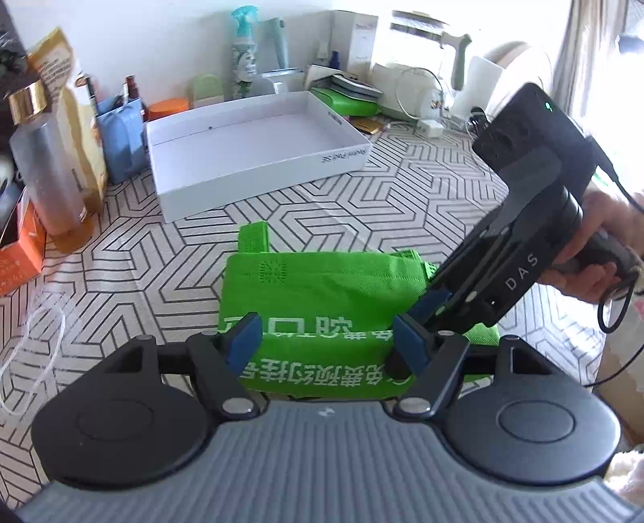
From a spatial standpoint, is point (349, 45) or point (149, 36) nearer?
point (149, 36)

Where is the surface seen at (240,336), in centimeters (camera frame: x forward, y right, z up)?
(11.5, -3.4, -3.5)

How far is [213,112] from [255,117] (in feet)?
0.23

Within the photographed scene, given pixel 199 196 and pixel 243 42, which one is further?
pixel 243 42

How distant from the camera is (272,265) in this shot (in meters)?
0.23

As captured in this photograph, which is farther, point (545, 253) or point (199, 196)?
point (199, 196)

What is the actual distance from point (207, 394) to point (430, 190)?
0.39 meters

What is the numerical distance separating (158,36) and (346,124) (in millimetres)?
344

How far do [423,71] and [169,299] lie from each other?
1.861 ft

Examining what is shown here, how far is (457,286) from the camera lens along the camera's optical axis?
20.7cm

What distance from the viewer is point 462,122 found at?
0.59m

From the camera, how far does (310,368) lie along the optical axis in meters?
0.16

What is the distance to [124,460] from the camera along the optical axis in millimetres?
35

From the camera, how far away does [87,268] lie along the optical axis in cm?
23.1

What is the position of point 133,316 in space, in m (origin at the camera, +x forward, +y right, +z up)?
(0.210, -0.161, -0.057)

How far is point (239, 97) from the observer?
0.47m

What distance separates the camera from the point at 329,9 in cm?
47.4

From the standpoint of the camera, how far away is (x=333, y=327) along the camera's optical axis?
203 millimetres

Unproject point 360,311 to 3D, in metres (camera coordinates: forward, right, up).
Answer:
(0.214, 0.025, -0.045)

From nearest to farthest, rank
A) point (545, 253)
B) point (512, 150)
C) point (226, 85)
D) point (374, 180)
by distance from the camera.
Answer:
point (545, 253), point (512, 150), point (374, 180), point (226, 85)

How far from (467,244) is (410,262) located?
0.166 feet

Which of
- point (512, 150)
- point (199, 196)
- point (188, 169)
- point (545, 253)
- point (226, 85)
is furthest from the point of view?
point (226, 85)

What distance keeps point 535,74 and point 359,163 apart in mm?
1715
